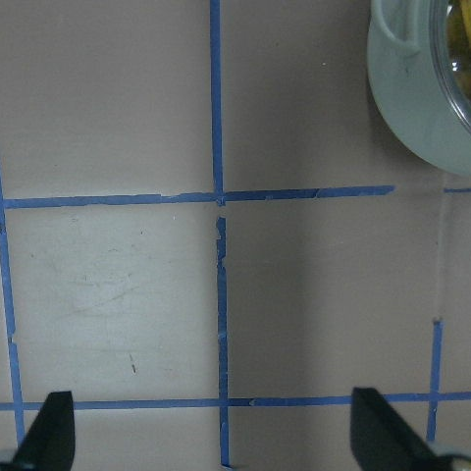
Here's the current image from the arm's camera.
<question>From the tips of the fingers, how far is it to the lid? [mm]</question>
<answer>Roughly 411 millimeters.</answer>
